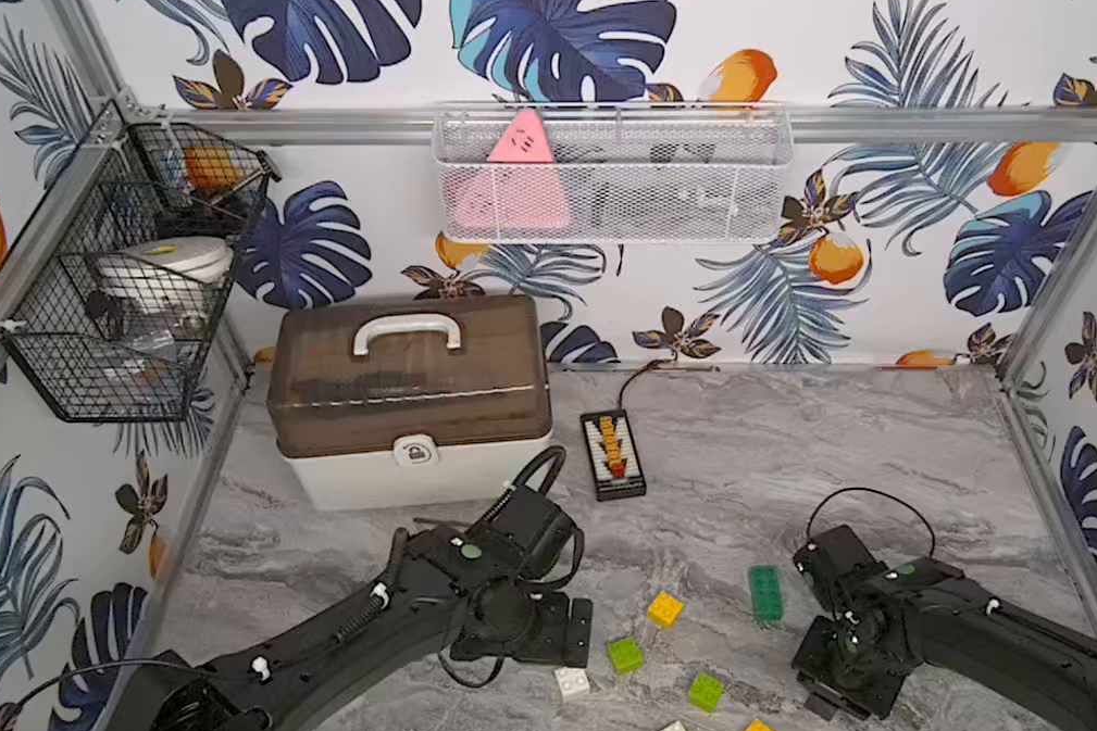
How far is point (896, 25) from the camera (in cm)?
87.6
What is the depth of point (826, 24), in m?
0.878
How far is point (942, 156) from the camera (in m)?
1.000
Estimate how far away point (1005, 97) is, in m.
0.940
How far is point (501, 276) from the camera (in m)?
1.150
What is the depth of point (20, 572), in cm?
80.1
